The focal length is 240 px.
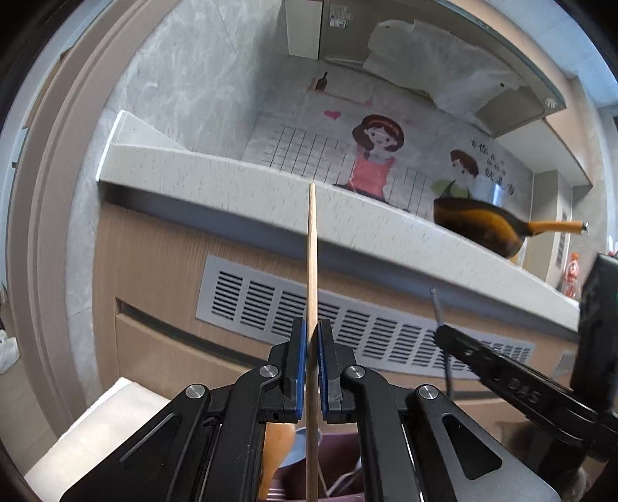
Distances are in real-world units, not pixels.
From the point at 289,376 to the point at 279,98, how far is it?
96.0cm

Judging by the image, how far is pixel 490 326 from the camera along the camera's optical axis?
0.910 ft

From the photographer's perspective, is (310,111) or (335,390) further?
(310,111)

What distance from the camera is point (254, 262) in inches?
10.14

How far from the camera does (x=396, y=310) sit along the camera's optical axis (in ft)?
0.880

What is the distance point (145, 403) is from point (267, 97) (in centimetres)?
98.9

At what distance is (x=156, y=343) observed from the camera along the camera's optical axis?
0.875 ft

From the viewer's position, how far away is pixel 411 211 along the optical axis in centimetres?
81.8

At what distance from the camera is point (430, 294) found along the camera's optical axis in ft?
0.876

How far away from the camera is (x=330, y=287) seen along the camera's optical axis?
26.3 cm

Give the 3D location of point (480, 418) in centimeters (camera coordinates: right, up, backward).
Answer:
(33.7, -31.2, -29.9)

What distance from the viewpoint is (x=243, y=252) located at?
0.256 metres

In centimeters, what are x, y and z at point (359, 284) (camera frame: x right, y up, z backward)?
(5.6, -2.7, -26.4)

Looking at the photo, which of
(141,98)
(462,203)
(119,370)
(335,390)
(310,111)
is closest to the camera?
(335,390)

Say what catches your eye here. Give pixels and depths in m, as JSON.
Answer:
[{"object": "dark brown-orange frying pan", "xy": [479, 227], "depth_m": 0.465}, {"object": "white speckled stone countertop", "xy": [239, 182], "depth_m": 0.222}]

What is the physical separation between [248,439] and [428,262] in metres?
0.242

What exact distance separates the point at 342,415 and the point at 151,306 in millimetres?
292
